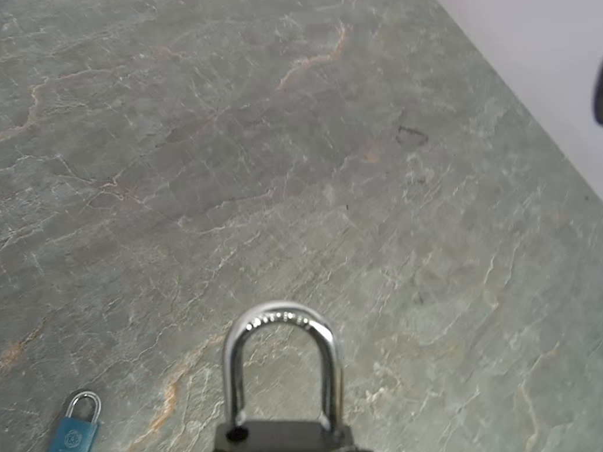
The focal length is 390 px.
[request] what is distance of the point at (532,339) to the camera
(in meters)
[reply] 0.411 m.
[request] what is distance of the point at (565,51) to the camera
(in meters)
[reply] 0.588 m.
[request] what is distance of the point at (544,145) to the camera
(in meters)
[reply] 0.586 m.
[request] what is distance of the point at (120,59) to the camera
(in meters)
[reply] 0.418 m.
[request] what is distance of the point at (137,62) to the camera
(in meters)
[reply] 0.423 m.
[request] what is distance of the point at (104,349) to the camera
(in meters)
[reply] 0.280 m.
